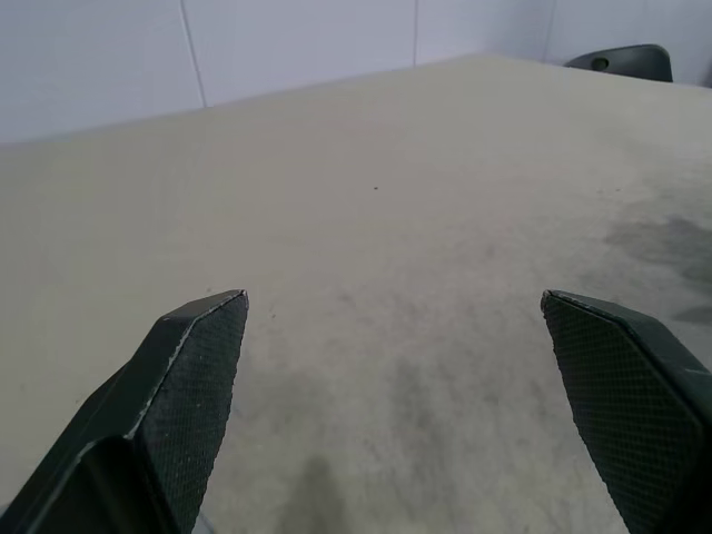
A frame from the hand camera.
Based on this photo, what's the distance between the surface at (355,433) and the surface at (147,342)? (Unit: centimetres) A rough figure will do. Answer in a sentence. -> The distance is about 12 cm.
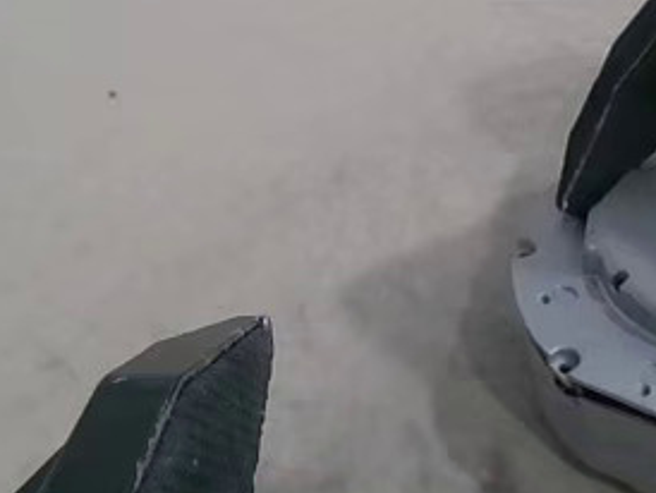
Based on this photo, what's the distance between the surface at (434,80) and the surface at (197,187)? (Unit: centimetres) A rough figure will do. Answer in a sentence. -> The distance is about 9 cm.
